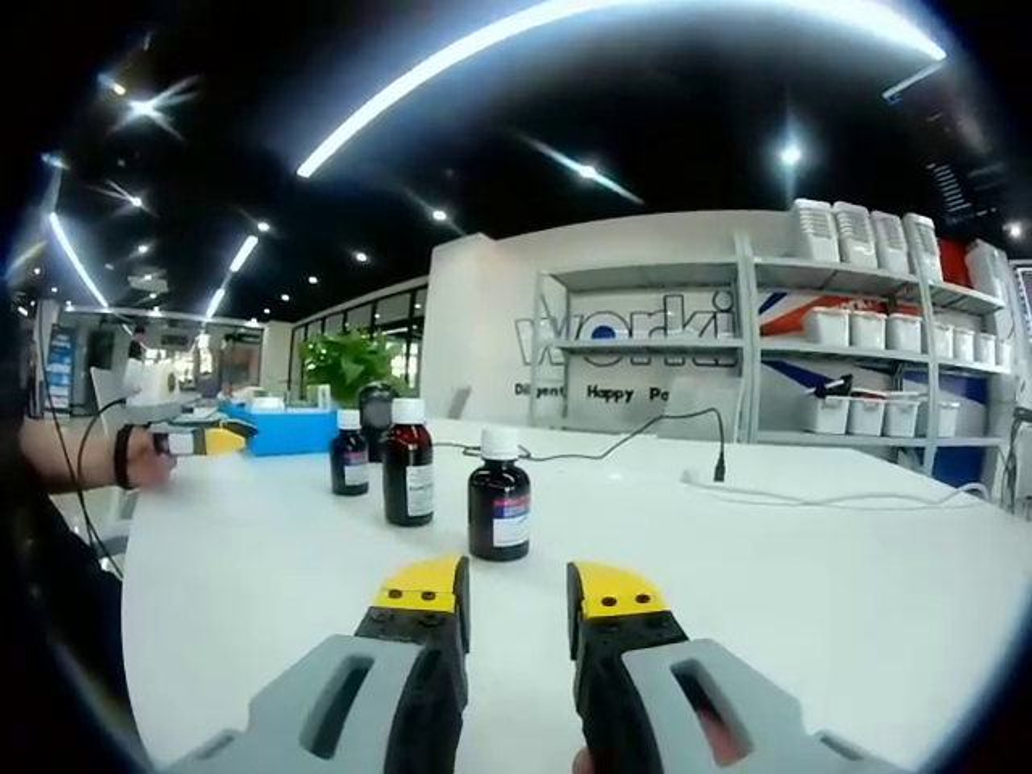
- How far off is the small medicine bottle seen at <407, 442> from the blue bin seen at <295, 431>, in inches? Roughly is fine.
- 15 inches
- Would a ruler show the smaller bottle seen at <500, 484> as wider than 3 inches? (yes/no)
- no
